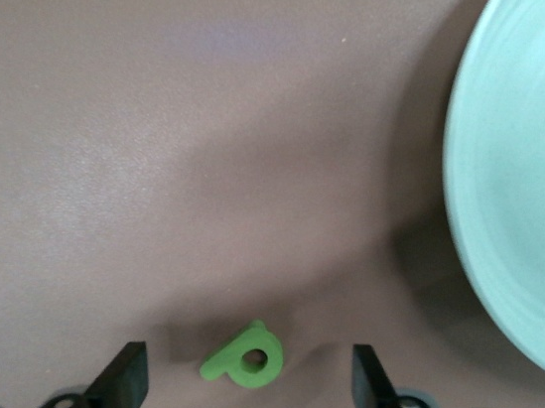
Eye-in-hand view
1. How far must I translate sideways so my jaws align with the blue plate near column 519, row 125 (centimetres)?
right 10.6
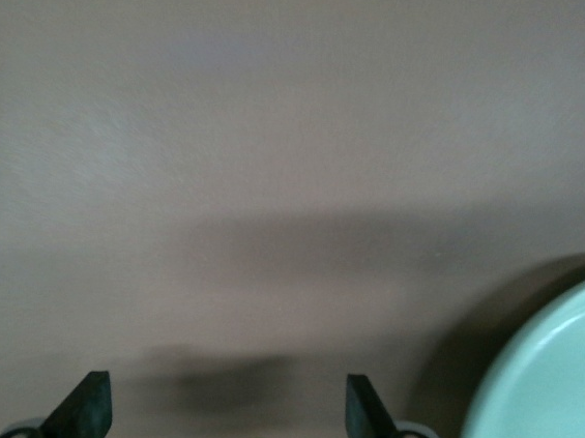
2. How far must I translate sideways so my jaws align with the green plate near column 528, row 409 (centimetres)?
right 13.3
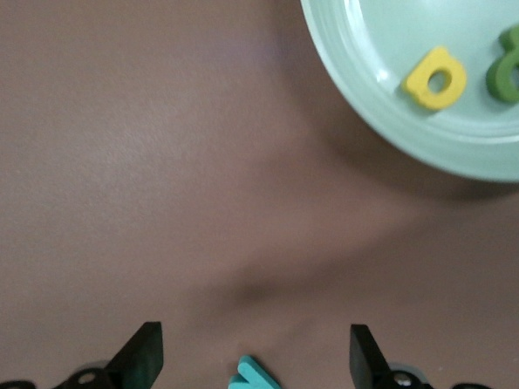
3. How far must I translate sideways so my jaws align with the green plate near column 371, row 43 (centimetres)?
right 5.4
